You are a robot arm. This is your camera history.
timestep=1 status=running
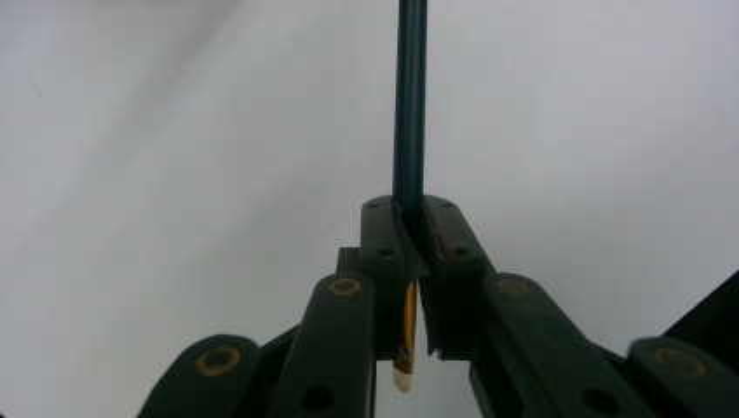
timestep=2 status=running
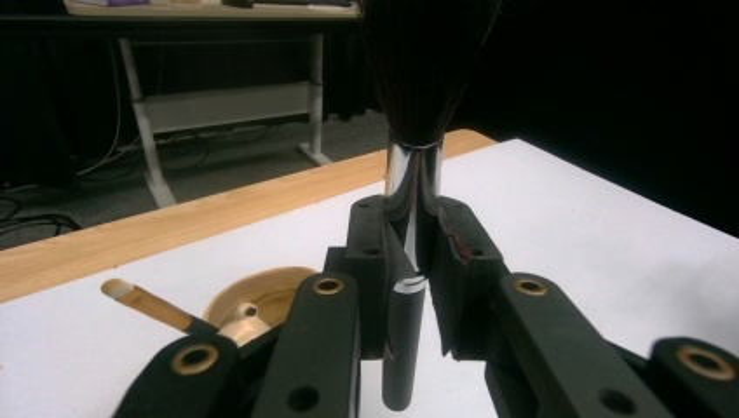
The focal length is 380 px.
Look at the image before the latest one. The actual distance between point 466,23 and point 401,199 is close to 11 cm.
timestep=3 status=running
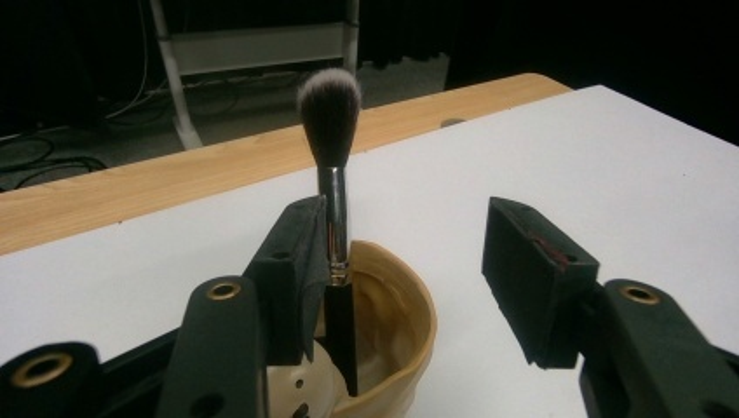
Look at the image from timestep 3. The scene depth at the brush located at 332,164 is 13 cm.
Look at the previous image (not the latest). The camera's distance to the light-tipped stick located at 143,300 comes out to 13 cm.
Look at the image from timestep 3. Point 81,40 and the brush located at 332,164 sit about 147 cm from each other.
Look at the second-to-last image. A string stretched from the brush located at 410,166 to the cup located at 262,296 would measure 17 cm.
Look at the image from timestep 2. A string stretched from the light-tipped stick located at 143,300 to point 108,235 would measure 30 cm.
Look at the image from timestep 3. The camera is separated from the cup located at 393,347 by 17 cm.
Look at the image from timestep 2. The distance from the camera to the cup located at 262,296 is 23 cm.
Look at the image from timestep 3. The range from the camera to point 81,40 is 118 cm.
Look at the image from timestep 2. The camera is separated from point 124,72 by 131 cm.
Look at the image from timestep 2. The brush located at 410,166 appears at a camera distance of 9 cm.
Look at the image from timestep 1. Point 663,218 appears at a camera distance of 18 cm.
